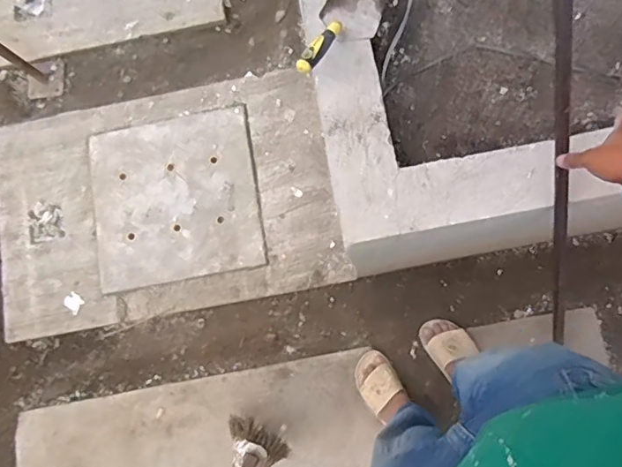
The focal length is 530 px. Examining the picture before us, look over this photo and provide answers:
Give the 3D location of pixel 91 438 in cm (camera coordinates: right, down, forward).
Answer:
(-59.9, 55.9, 149.8)

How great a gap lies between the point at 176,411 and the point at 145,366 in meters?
0.160

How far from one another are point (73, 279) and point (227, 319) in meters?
0.459

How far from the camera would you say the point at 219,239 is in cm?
153.2

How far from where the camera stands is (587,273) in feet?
4.656

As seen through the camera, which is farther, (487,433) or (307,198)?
(307,198)

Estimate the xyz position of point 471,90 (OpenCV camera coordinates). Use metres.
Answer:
(0.324, -0.289, 1.045)

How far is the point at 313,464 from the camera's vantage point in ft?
4.805

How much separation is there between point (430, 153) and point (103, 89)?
1.142m

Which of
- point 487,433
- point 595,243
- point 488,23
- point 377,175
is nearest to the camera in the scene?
point 487,433

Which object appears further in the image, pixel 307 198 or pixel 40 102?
pixel 40 102

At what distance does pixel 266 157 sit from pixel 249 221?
19.6cm

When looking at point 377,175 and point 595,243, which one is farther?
point 595,243

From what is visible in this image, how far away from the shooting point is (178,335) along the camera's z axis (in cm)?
154.2

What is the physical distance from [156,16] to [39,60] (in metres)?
0.391

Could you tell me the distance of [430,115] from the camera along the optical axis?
1047 mm

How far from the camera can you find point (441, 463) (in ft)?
1.940

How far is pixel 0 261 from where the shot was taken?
5.322 feet

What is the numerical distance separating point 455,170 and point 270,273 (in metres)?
0.734

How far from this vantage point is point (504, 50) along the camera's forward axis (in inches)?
41.11

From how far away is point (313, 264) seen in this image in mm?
1509

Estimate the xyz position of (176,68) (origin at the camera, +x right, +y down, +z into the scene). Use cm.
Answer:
(-42.0, -51.7, 166.3)

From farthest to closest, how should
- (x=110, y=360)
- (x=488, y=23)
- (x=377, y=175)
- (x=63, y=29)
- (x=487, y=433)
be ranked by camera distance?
(x=63, y=29) > (x=110, y=360) > (x=488, y=23) > (x=377, y=175) > (x=487, y=433)
